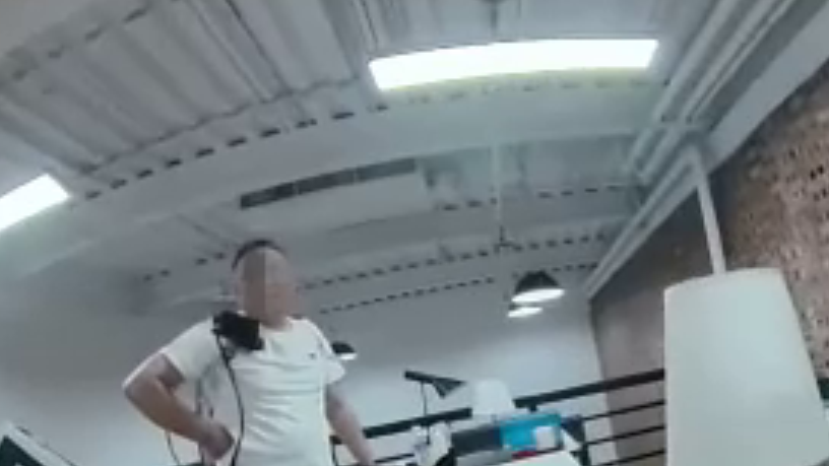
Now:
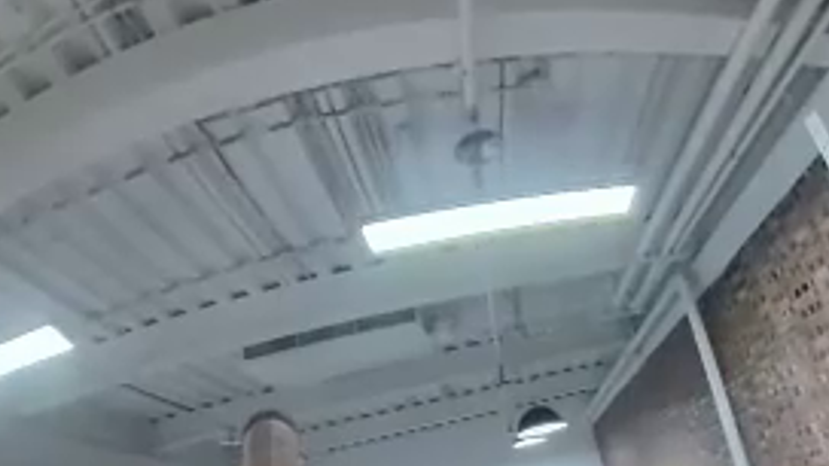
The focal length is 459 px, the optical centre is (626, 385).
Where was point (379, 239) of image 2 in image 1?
[385, 75]
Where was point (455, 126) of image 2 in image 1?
out of view
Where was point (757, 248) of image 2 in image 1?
[777, 125]
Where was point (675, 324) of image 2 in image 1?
[683, 198]
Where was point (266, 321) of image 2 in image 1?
[264, 169]
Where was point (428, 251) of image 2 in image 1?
[435, 96]
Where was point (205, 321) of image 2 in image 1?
[202, 170]
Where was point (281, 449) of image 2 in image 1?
[276, 276]
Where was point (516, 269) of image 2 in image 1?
[525, 123]
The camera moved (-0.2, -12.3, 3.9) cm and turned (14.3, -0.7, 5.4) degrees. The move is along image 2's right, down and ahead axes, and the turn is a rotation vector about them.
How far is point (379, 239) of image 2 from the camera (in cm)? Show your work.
In image 1: (385, 75)
Lens distortion: too large to triangulate
Depth ≈ 173.6 cm
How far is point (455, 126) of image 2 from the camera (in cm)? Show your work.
In image 1: out of view, so can't triangulate
Depth ≈ 199.2 cm
